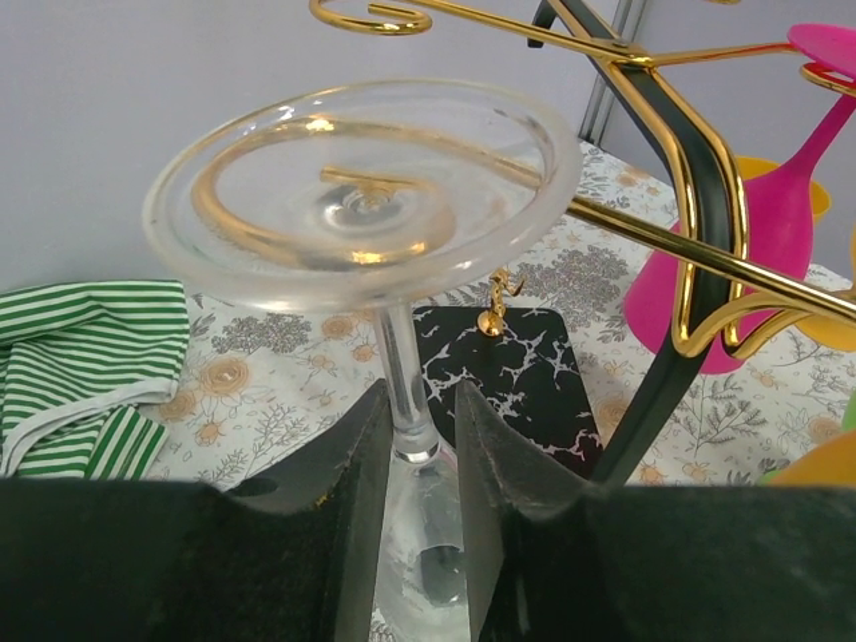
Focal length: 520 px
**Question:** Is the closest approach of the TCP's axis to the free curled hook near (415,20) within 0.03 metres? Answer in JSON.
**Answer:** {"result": false}

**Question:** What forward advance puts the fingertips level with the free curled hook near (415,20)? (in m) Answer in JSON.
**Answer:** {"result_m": 0.139}

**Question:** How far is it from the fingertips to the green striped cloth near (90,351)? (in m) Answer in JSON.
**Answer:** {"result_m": 0.385}

